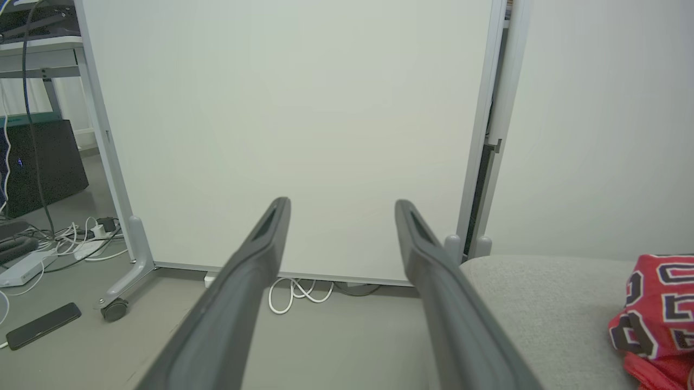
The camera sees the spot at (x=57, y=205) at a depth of 158.0 centimetres.
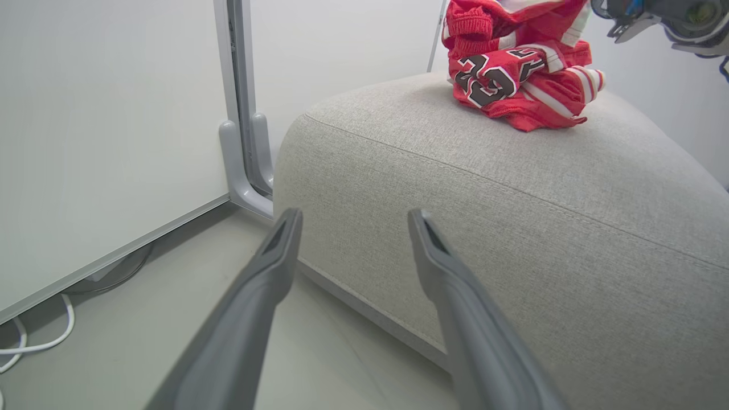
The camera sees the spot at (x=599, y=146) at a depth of 29.3 centimetres.
